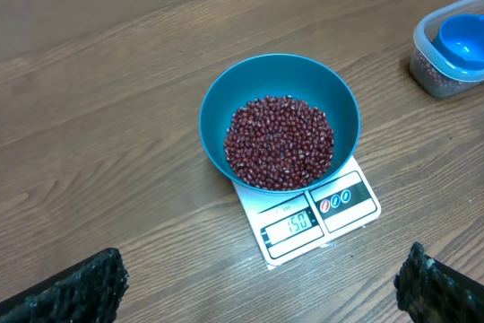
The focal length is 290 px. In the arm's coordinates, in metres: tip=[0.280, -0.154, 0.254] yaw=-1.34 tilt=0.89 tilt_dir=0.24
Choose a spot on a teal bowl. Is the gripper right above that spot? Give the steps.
Teal bowl: at (332, 88)
Going straight down, the gripper lands at: (266, 288)
Error right in the picture ~ 0.073 m
Error up in the picture ~ 0.209 m
Picture right, in the arm's axes = (cos(yaw), sin(yaw)) = (cos(-1.34), sin(-1.34)) = (0.229, -0.973)
Picture up, in the arm's axes = (-sin(yaw), cos(yaw)) = (0.973, 0.229)
Move = error right * picture right + error up * picture up = 0.073 * (0.229, -0.973) + 0.209 * (0.973, 0.229) = (0.220, -0.023) m
Target = tip + move = (0.280, -0.154) + (0.220, -0.023) = (0.500, -0.177) m
Length of the move = sqrt(0.220**2 + (-0.023)**2) = 0.221 m
Lined up (within 0.02 m)? 0.221 >= 0.02, so no
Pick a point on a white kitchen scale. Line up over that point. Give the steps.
White kitchen scale: at (354, 205)
Going straight down, the gripper lands at: (266, 288)
Error right in the picture ~ 0.105 m
Error up in the picture ~ 0.091 m
Picture right, in the arm's axes = (cos(yaw), sin(yaw)) = (cos(-1.34), sin(-1.34)) = (0.229, -0.973)
Picture up, in the arm's axes = (-sin(yaw), cos(yaw)) = (0.973, 0.229)
Move = error right * picture right + error up * picture up = 0.105 * (0.229, -0.973) + 0.091 * (0.973, 0.229) = (0.113, -0.081) m
Target = tip + move = (0.280, -0.154) + (0.113, -0.081) = (0.393, -0.235) m
Length of the move = sqrt(0.113**2 + (-0.081)**2) = 0.139 m
Lined up already (within 0.02 m)? 0.139 >= 0.02, so no
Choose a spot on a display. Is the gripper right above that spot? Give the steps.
Display: at (292, 223)
Going straight down, the gripper lands at: (266, 288)
Error right in the picture ~ 0.030 m
Error up in the picture ~ 0.070 m
Picture right, in the arm's axes = (cos(yaw), sin(yaw)) = (cos(-1.34), sin(-1.34)) = (0.229, -0.973)
Picture up, in the arm's axes = (-sin(yaw), cos(yaw)) = (0.973, 0.229)
Move = error right * picture right + error up * picture up = 0.030 * (0.229, -0.973) + 0.070 * (0.973, 0.229) = (0.075, -0.013) m
Target = tip + move = (0.280, -0.154) + (0.075, -0.013) = (0.355, -0.167) m
Length of the move = sqrt(0.075**2 + (-0.013)**2) = 0.076 m
Lined up (within 0.02 m)? 0.076 >= 0.02, so no
